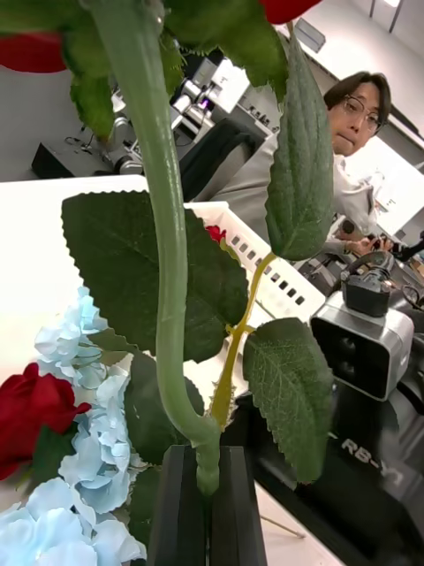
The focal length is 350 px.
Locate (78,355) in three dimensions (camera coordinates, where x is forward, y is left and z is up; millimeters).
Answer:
(347, 132, -73)

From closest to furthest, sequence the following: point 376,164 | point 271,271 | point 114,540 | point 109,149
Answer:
1. point 114,540
2. point 271,271
3. point 109,149
4. point 376,164

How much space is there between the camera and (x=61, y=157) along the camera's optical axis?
2.04 m

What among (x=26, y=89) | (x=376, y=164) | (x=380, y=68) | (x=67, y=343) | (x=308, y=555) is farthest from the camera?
(x=380, y=68)

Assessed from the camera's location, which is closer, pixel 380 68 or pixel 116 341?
pixel 116 341

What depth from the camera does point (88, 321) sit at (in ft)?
1.11

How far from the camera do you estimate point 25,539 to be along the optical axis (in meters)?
0.20

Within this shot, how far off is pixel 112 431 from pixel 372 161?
261.0cm

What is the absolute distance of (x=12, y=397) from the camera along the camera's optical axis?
0.27 meters

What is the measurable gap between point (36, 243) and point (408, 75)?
589.7 cm

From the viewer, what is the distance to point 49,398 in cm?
27.9

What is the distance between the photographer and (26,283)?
0.44 metres

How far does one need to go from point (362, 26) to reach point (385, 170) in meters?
3.82

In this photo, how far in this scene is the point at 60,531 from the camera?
0.670ft

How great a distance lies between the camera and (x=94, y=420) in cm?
28.5

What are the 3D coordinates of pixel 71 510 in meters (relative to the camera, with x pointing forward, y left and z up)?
(0.226, 0.092, -0.151)

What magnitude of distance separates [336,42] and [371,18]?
1.606 feet

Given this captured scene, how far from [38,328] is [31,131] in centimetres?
264.8

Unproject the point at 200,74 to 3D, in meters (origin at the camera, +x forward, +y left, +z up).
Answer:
(1.874, 0.050, 1.138)

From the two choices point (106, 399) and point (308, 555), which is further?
point (308, 555)

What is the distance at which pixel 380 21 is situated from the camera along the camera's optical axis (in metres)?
4.67

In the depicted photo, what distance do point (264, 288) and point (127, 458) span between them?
0.58 m
